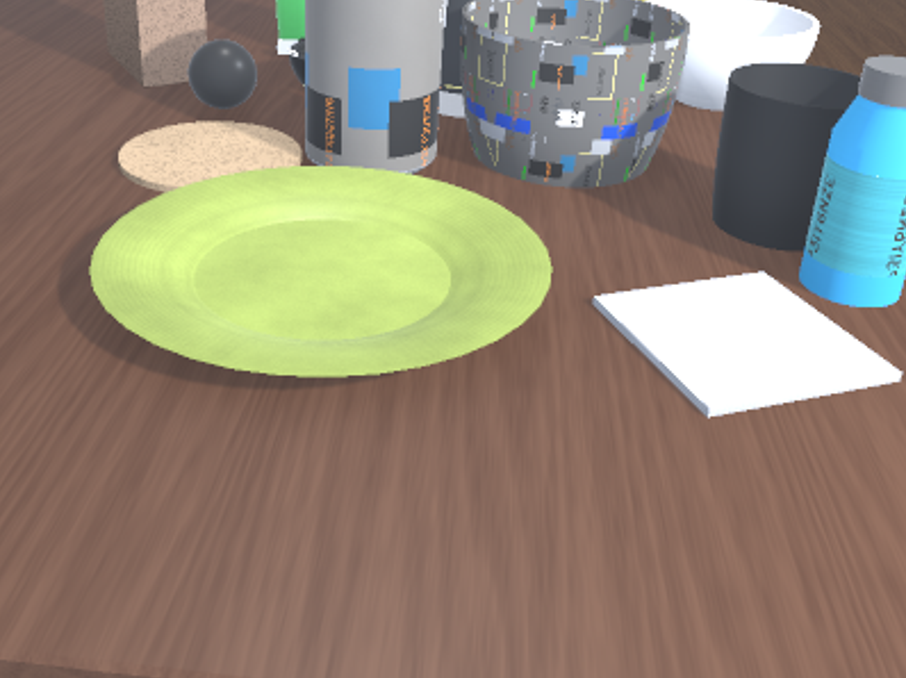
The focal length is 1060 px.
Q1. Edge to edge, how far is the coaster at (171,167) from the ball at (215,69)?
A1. around 0.8 inches

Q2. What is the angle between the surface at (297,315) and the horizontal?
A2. around 0°

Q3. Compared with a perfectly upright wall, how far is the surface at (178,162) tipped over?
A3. around 90°

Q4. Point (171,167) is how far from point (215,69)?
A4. around 3.8 inches

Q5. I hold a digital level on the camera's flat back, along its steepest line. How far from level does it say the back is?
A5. around 59°

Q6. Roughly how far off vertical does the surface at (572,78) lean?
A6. around 2°

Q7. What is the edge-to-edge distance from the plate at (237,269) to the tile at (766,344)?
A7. around 0.9 inches

